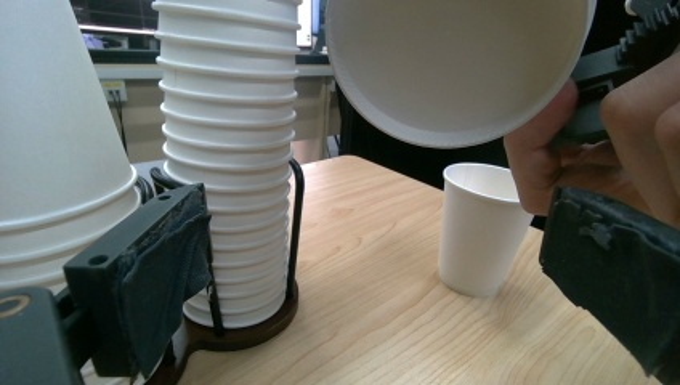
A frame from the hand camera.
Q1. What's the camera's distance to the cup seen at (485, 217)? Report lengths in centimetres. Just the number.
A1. 29.2

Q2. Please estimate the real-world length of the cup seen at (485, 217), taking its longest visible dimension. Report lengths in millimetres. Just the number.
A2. 127

